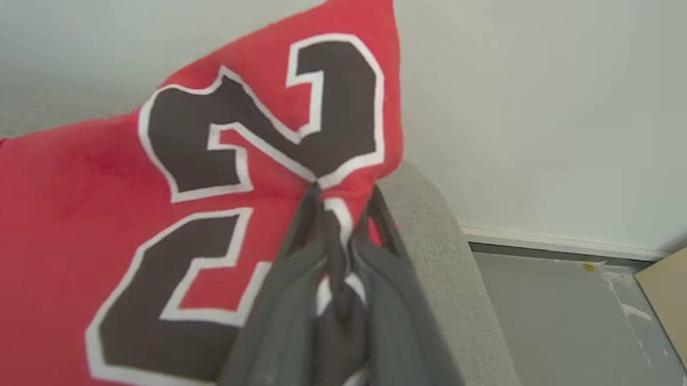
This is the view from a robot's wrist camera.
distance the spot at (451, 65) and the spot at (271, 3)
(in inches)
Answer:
It's about 7.3 in.
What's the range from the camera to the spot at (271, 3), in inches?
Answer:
Estimated at 13.9 in.
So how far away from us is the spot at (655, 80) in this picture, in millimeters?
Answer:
Approximately 445 mm.
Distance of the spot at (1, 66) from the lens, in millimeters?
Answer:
Roughly 372 mm from the viewpoint.
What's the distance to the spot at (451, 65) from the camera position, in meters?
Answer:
The spot at (451, 65) sits about 0.418 m away.
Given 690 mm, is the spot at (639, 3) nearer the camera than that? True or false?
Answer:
True
